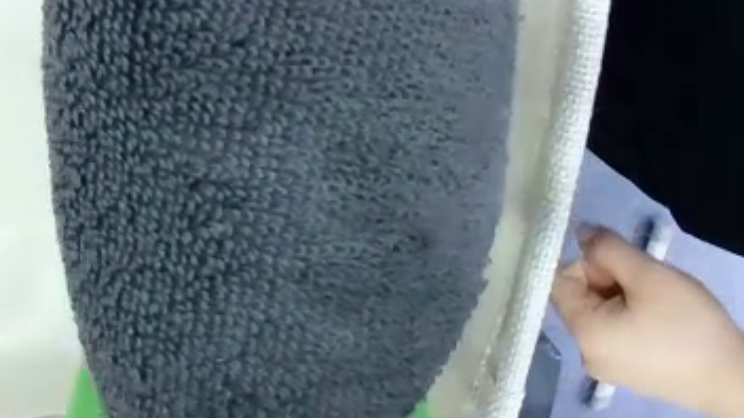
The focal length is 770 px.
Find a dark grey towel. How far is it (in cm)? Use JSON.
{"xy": [280, 191], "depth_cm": 8.7}
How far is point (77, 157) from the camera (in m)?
0.087
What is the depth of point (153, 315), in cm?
9.2
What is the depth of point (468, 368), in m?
0.178
